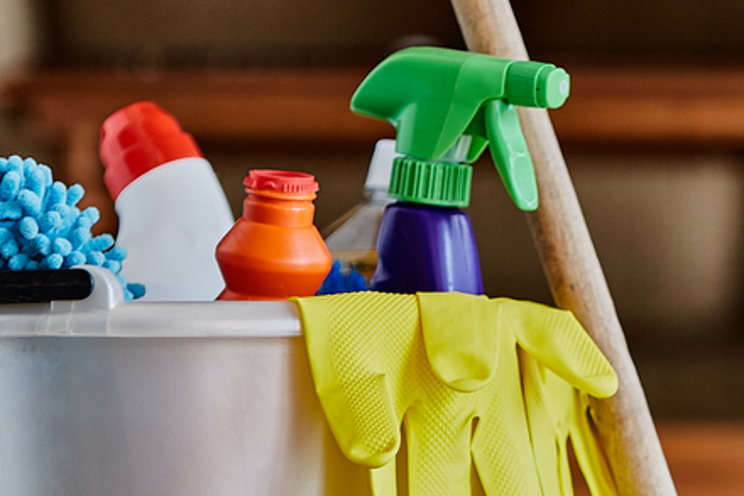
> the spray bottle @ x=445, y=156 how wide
0.09 meters.
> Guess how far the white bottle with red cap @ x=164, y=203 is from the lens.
1.37 meters.
